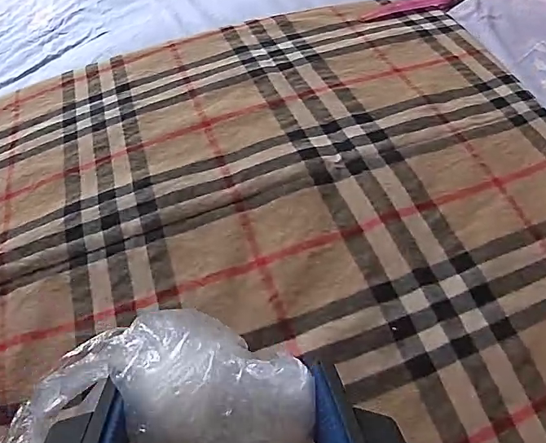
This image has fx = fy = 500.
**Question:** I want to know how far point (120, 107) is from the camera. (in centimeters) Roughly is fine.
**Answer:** 25

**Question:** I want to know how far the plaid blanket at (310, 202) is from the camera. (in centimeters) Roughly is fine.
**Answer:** 19

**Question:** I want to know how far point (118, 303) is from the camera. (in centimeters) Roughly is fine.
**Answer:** 17

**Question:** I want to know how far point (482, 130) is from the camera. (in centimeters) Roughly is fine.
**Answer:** 21

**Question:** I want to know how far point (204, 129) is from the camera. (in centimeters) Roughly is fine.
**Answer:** 23

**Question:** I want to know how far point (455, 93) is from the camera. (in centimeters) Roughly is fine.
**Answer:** 23

